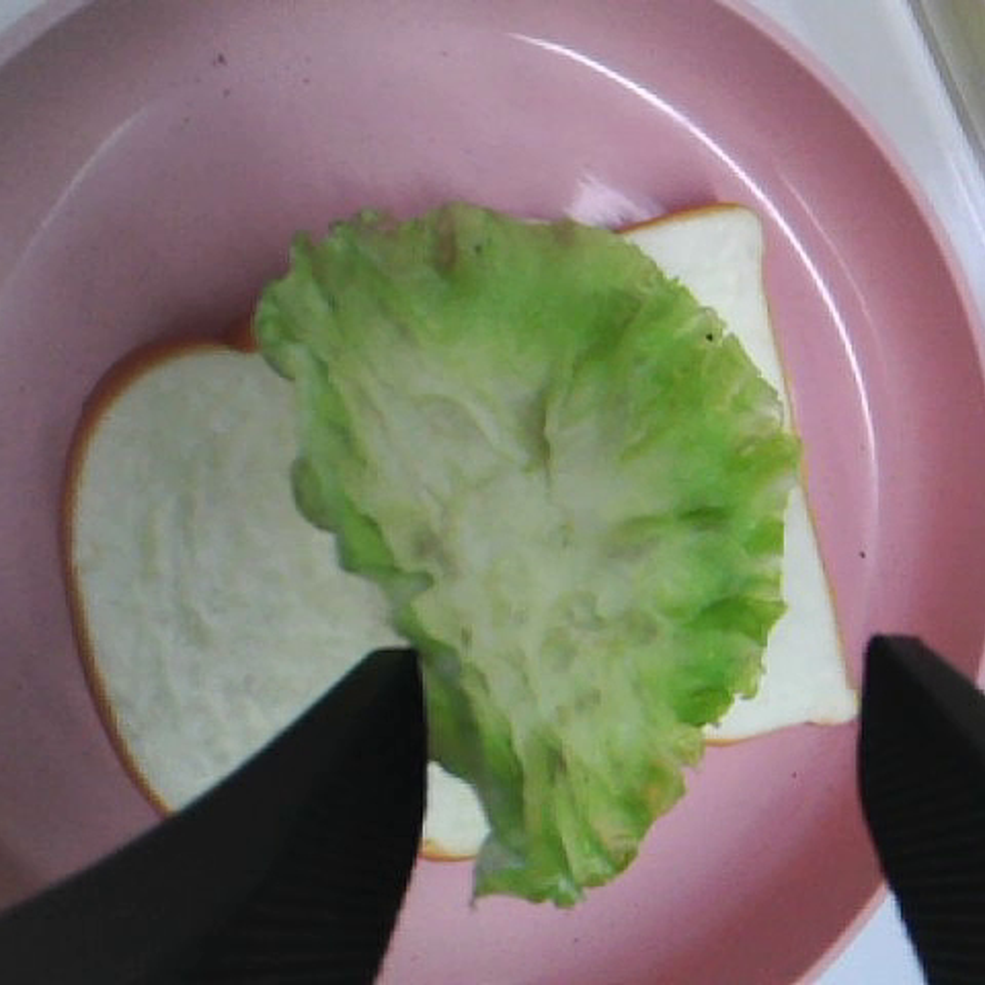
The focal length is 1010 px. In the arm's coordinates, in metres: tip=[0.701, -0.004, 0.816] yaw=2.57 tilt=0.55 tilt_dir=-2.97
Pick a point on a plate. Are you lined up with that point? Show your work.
Plate: pixel (163, 138)
Where the gripper would land: (454, 612)
Gap right in the image ≈ -0.050 m
Gap up in the image ≈ 0.082 m
Image right, in the arm's axes = (cos(yaw), sin(yaw)) = (cos(2.57), sin(2.57)) = (-0.841, 0.541)
Image up, in the arm's axes = (-sin(yaw), cos(yaw)) = (-0.541, -0.841)
Move = gap right × image right + gap up × image up = -0.050 × (-0.841, 0.541) + 0.082 × (-0.541, -0.841) = (-0.002, -0.096) m
New position = tip + move = (0.701, -0.004) + (-0.002, -0.096) = (0.699, -0.100) m
Distance to move = √((-0.002)² + (-0.096)²) = 0.096 m
Lined up (within 0.02 m)? 0.096 ≥ 0.02, so no
